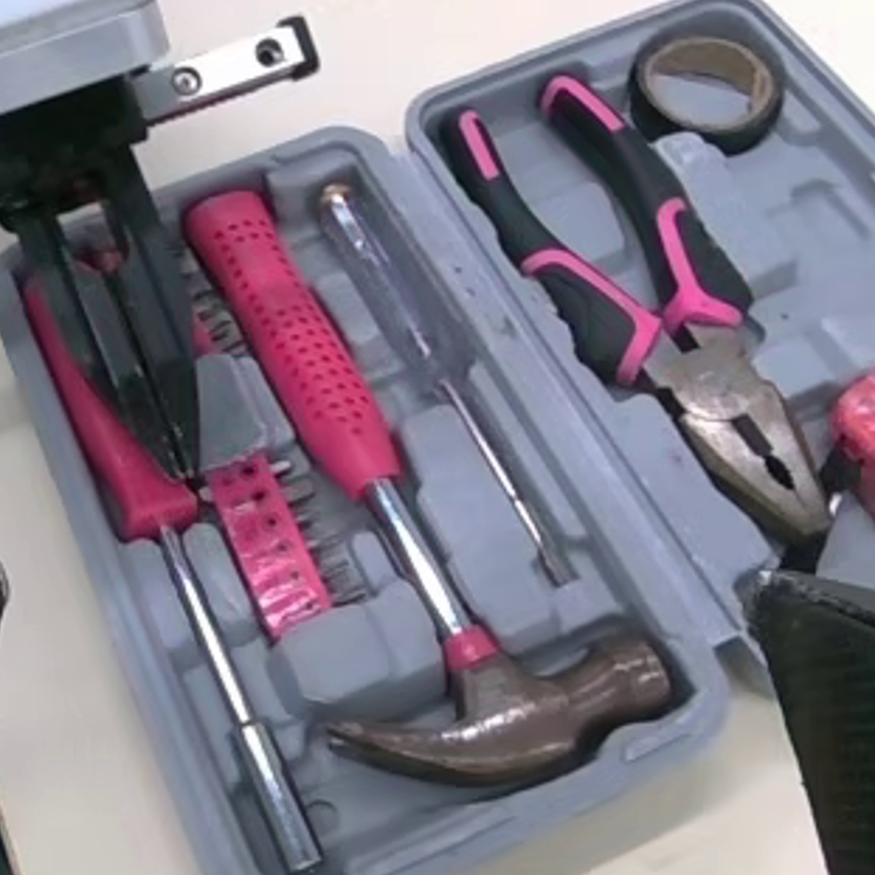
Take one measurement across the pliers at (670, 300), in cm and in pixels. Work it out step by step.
Physical size ≈ 4.9 cm
Edge pixels: (582, 363), (727, 260)
Size in pixels = sqrt((727 - 582)^2 + (363 - 260)^2) = 178 px
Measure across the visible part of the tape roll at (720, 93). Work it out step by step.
Physical size ≈ 4.3 cm
Edge pixels: (632, 77), (779, 104)
Size in pixels = sqrt((779 - 632)^2 + (104 - 77)^2) = 149 px
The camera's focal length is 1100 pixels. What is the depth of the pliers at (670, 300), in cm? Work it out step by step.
Depth = focal length * physical size / size in pixels = 1100 * 4.9 / 178 = 30.3 cm
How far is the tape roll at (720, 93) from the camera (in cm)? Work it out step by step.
Depth = focal length * physical size / size in pixels = 1100 * 4.3 / 149 = 31.7 cm
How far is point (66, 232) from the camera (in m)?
0.268
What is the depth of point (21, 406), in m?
0.307
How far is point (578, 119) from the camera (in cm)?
31.6
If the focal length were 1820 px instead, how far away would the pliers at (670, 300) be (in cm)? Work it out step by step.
Depth = focal length * physical size / size in pixels = 1820 * 4.9 / 178 = 50.1 cm
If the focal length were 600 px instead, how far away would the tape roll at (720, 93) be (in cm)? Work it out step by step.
Depth = focal length * physical size / size in pixels = 600 * 4.3 / 149 = 17.3 cm
